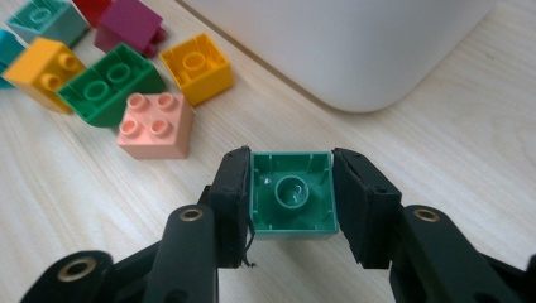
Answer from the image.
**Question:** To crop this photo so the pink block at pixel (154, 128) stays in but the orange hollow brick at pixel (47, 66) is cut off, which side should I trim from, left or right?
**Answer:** left

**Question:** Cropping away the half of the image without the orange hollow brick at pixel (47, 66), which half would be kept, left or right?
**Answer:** left

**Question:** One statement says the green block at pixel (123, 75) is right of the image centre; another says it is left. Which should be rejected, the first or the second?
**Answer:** the first

